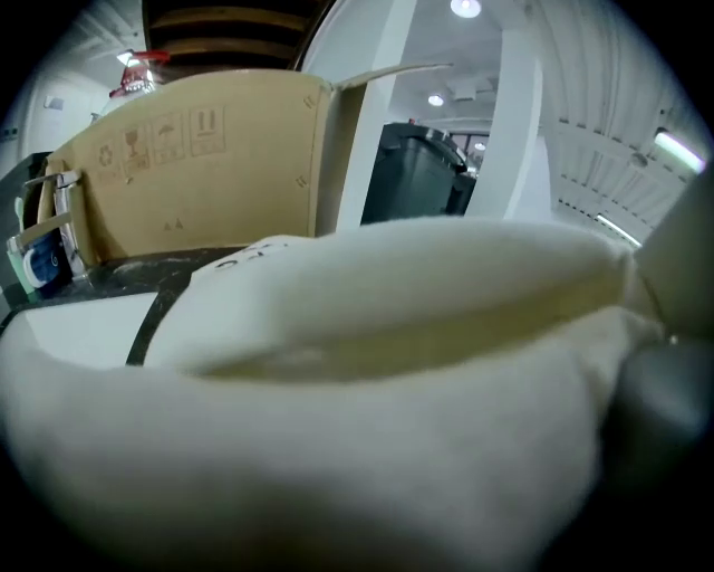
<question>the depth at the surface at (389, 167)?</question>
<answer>665 millimeters.</answer>
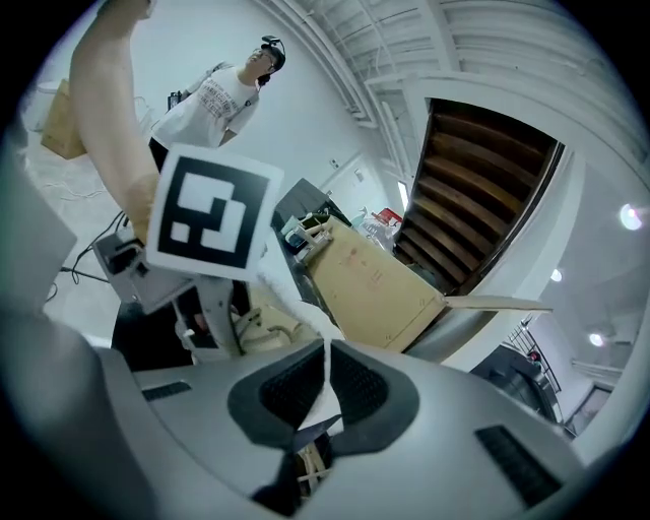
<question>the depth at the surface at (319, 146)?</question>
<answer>2167 millimeters.</answer>
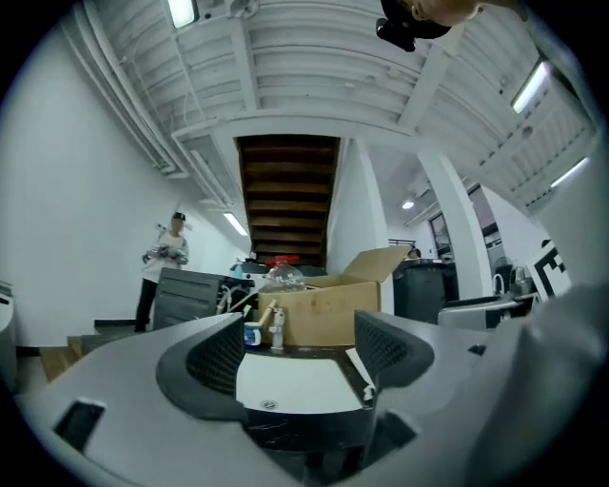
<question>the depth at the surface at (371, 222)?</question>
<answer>1080 millimeters.</answer>
